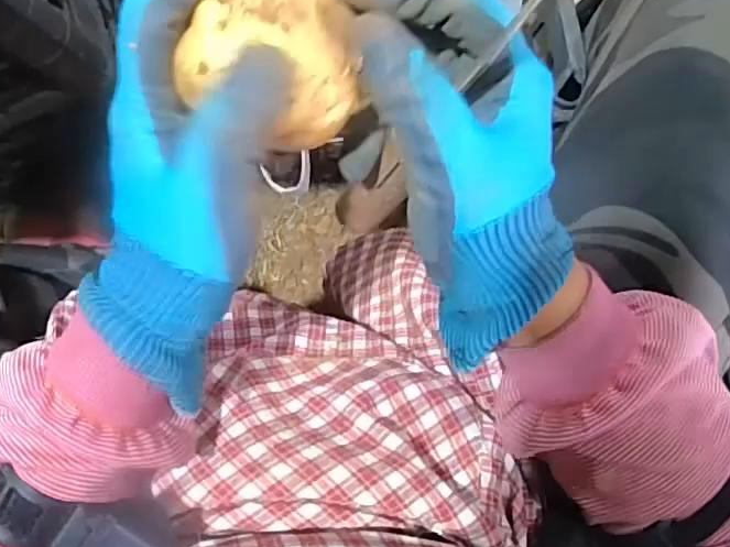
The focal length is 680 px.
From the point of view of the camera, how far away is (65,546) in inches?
11.06

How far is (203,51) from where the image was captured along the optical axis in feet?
0.732

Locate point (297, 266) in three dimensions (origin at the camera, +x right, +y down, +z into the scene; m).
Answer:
(-0.075, -0.008, 0.749)

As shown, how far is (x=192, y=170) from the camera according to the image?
0.224 meters

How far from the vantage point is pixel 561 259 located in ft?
0.884

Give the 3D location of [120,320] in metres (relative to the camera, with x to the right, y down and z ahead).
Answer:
(-0.095, 0.019, 0.254)

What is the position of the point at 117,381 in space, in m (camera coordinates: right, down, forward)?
(-0.100, 0.046, 0.263)

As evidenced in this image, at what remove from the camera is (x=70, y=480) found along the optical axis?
0.890 feet

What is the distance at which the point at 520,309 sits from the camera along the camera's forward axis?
0.271m

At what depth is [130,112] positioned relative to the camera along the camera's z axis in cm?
23.3

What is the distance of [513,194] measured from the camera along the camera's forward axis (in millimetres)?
251

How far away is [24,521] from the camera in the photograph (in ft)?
0.870
